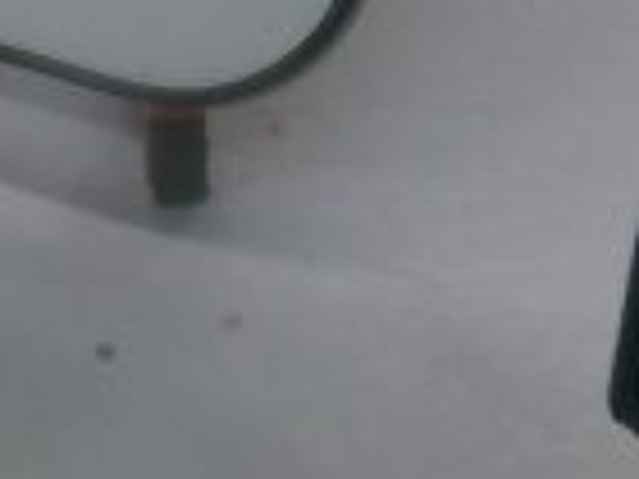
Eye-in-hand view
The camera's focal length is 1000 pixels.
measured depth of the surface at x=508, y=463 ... 6 in
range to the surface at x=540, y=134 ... 8 in
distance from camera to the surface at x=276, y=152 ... 8 in
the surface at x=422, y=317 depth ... 7 in
